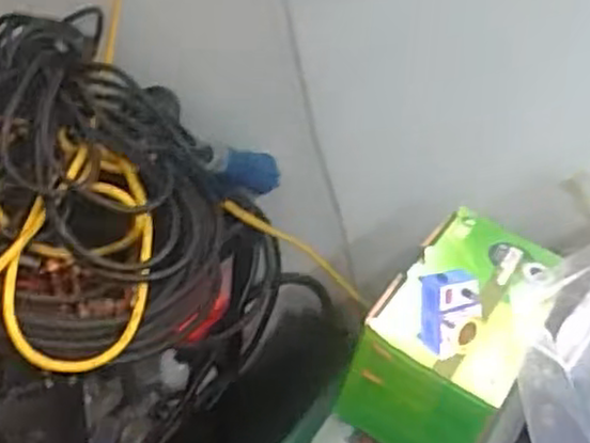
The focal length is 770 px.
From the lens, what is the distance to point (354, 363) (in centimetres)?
54.0

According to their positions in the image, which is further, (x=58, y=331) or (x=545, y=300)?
(x=58, y=331)

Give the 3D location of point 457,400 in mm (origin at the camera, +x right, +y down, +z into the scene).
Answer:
(105, 116, 501)

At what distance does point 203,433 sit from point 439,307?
70.0 cm

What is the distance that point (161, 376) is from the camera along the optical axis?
1.116m

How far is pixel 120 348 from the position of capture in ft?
2.490

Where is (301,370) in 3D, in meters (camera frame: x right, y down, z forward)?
(0.010, 0.218, 1.124)

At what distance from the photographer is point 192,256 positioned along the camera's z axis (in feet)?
2.614

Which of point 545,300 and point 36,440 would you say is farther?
point 36,440

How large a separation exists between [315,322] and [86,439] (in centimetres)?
34.8

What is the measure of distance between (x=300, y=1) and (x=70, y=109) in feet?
1.056

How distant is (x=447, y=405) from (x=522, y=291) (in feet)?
0.387

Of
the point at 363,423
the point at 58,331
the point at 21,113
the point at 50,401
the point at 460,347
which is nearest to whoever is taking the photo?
the point at 460,347

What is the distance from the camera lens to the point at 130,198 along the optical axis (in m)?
0.804

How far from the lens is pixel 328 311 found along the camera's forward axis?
1.090 m

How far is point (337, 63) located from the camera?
997 millimetres

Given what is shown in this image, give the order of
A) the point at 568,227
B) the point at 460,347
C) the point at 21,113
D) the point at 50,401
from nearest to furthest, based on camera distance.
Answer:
the point at 460,347 < the point at 568,227 < the point at 21,113 < the point at 50,401

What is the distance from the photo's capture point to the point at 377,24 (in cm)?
93.3

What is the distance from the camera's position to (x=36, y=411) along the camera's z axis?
3.448 ft

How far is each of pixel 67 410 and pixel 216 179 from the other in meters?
0.377

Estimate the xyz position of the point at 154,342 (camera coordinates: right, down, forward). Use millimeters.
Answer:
(-143, 122, 782)

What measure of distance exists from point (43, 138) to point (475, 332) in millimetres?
504

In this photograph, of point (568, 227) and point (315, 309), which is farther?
point (315, 309)
